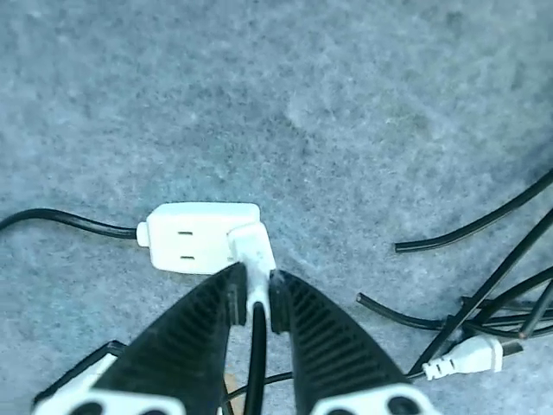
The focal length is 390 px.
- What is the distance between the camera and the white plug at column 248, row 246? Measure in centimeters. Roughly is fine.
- Roughly 15 centimeters.
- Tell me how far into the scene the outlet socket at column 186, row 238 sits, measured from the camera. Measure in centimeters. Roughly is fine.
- Roughly 17 centimeters.
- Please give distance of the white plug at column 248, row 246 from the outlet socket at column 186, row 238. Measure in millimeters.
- Roughly 41 millimeters.
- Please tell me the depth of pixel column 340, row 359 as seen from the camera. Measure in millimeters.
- Roughly 90 millimeters.
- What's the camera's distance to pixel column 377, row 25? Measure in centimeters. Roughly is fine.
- Roughly 16 centimeters.
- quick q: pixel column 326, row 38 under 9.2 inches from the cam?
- Yes.
